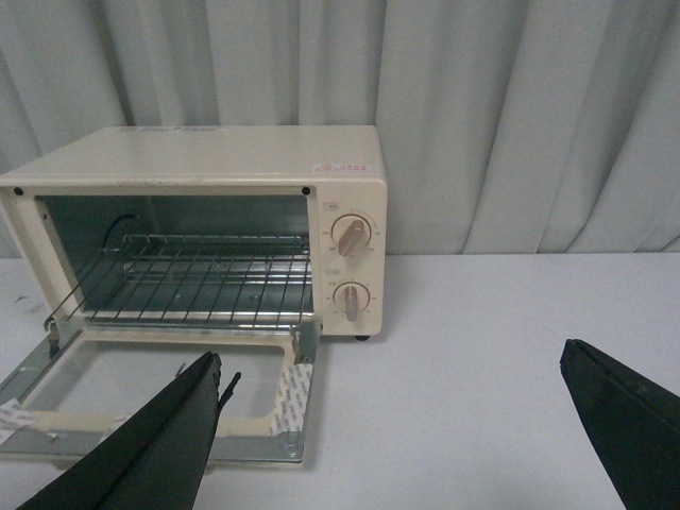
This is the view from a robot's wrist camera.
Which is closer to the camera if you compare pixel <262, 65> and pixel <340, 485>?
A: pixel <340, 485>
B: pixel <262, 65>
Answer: A: pixel <340, 485>
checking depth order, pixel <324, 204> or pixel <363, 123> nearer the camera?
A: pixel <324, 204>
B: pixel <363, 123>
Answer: A: pixel <324, 204>
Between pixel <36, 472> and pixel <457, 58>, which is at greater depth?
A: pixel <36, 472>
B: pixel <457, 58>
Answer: B: pixel <457, 58>
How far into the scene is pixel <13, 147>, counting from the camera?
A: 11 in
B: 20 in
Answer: B: 20 in
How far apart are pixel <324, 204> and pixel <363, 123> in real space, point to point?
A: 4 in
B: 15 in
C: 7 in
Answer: C: 7 in
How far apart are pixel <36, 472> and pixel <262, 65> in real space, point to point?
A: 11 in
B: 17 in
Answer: B: 17 in
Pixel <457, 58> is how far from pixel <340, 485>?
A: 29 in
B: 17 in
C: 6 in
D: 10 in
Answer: B: 17 in
